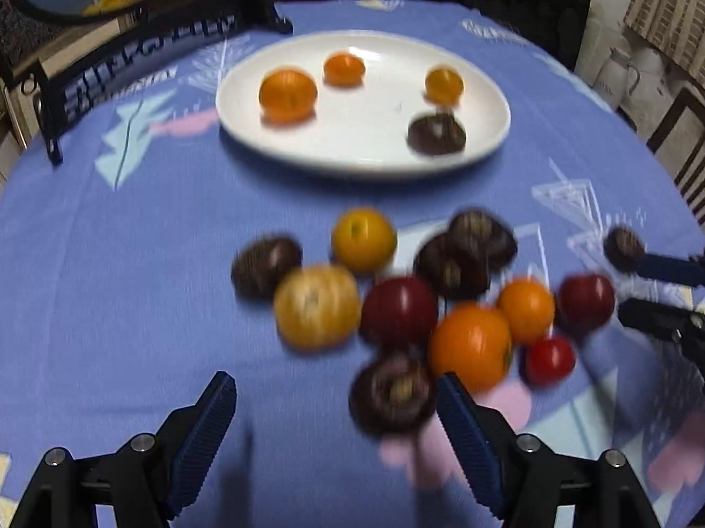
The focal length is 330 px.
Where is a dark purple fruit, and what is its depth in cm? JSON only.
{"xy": [266, 261], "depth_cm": 16.3}
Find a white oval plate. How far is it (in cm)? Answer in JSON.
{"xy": [355, 133], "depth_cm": 24.0}
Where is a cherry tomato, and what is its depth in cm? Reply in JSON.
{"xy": [549, 360], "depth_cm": 14.1}
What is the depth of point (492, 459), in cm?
6.8
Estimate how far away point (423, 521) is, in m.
0.127
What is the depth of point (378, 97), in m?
0.266
